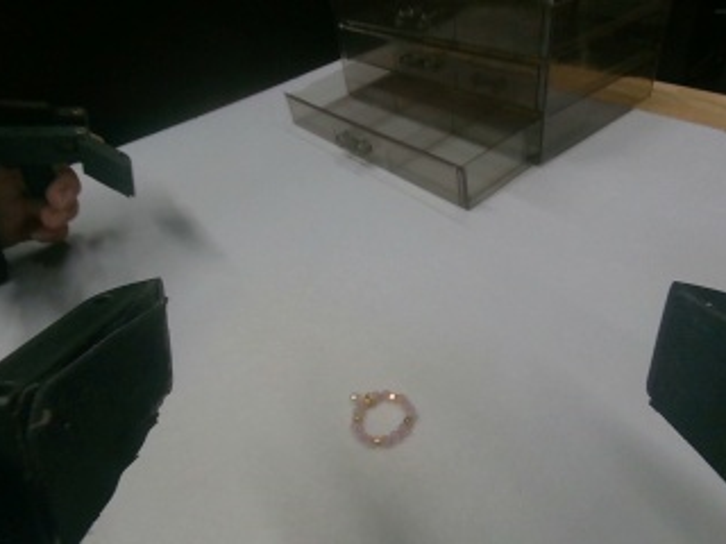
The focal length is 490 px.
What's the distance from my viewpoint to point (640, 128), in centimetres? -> 35.9 cm.
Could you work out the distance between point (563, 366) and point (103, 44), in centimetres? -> 51.4 cm.
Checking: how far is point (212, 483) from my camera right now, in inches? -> 8.0 in.
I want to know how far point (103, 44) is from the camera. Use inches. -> 19.1 in.
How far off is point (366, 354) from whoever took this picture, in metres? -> 0.241 m.
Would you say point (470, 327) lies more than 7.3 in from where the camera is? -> Yes.
